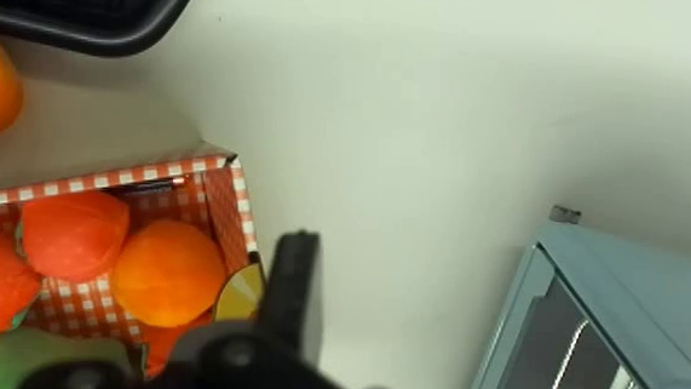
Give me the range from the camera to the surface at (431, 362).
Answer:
Close to 565 mm.
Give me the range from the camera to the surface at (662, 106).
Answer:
Close to 519 mm.
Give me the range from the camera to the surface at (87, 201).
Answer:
Close to 455 mm.
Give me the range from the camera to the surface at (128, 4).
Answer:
Close to 461 mm.
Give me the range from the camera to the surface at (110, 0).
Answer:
Close to 460 mm.
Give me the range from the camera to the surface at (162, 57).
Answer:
Close to 477 mm.
